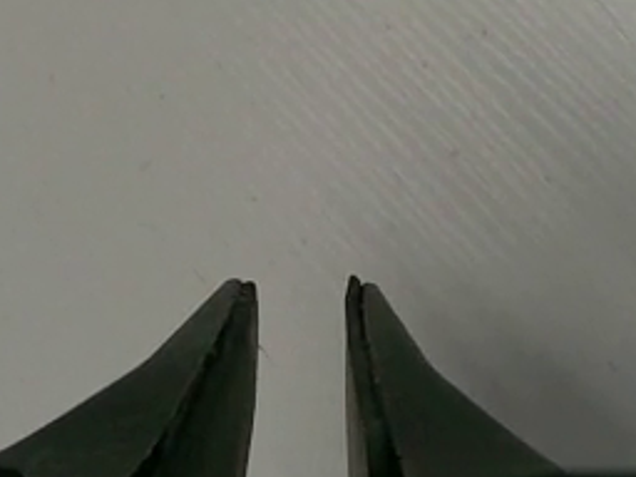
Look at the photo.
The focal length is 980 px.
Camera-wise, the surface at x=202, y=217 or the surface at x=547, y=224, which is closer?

the surface at x=547, y=224

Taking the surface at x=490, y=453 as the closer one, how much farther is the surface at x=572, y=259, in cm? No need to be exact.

about 16 centimeters

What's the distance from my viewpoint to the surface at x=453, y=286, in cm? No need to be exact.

about 26 centimeters

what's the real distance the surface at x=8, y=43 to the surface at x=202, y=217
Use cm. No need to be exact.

about 9 centimeters

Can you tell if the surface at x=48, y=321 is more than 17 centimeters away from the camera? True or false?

true

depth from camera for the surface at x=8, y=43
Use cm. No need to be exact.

about 30 centimeters

